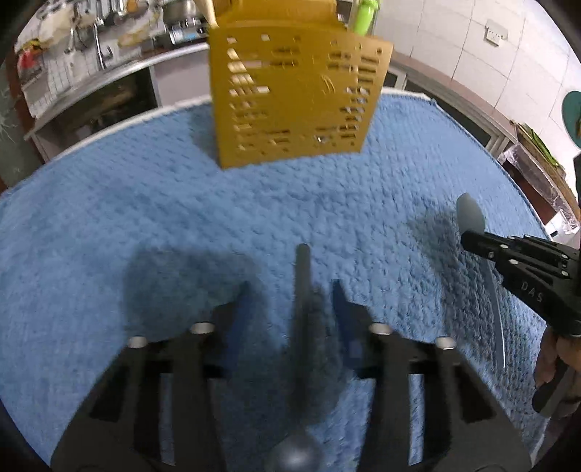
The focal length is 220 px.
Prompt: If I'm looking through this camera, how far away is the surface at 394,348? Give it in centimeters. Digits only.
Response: 6.3

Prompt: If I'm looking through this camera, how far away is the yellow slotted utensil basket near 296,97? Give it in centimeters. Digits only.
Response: 15.6

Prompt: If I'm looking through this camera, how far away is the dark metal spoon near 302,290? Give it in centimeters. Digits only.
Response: 13.9

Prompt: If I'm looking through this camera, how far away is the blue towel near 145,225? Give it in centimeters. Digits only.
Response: 15.3

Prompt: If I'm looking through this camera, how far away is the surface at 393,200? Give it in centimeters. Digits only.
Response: 19.4

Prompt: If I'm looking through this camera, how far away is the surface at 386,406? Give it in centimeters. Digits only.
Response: 4.1

